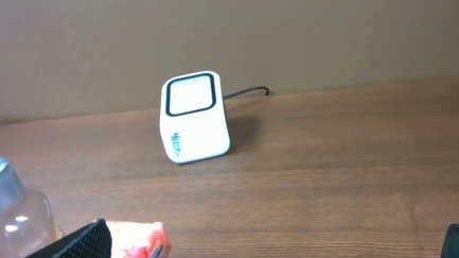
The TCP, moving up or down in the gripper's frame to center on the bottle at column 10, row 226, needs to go 7.7 centimeters down.
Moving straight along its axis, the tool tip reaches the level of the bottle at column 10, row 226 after 8.7 centimeters.
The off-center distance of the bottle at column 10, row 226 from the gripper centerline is 16.3 centimeters to the left.
